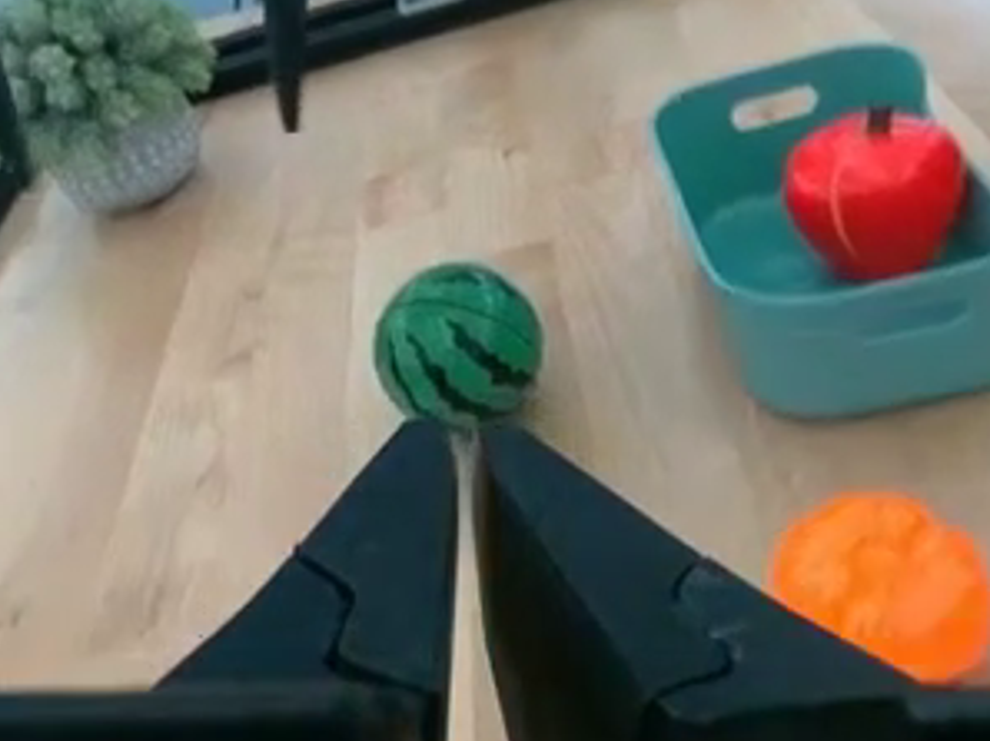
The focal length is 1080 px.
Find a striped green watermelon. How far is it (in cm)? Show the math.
Location: (463, 347)
Endpoints: (377, 345), (539, 345)
Apparent size = 539 - 377 = 162 px
True size ~ 5.7 cm
Depth = focal length * true size / apparent size = 1080 * 5.7 / 162 = 38.0 cm
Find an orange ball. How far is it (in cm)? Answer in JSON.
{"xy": [882, 576], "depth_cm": 26.1}
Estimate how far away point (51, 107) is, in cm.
58.6
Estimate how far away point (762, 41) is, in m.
0.58
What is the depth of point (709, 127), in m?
0.44
